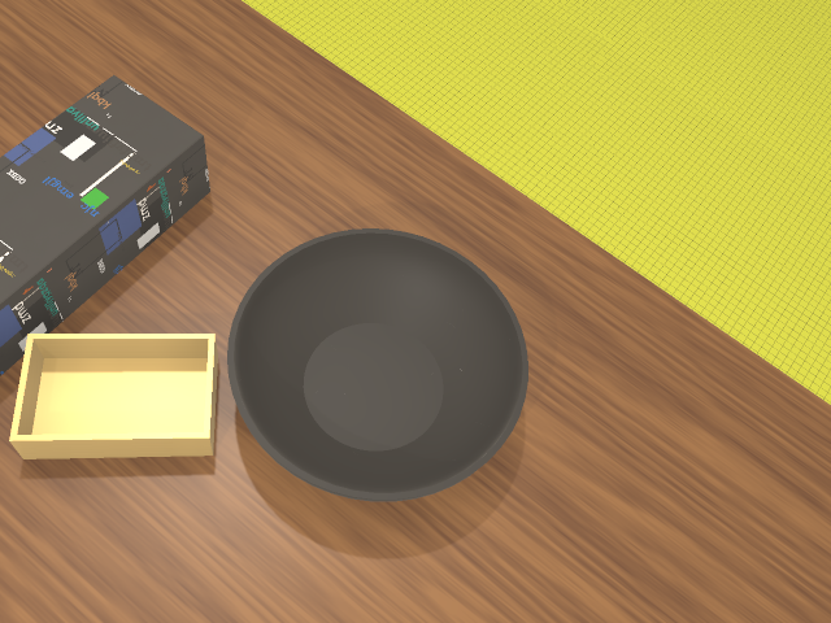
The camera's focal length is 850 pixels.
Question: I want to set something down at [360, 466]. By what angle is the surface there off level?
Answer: 35°

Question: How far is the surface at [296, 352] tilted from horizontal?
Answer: 32°

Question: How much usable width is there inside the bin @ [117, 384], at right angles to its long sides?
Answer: 6.9cm

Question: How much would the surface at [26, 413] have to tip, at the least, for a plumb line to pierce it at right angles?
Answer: 89°

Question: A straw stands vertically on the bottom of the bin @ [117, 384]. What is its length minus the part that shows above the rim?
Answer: 3.0cm

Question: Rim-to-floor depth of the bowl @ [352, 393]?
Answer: 5.2cm

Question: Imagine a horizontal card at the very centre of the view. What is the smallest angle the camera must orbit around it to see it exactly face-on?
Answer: 31°

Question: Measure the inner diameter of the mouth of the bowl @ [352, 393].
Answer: 19.7cm

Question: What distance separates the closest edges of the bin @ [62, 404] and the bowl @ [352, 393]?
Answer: 1.5cm

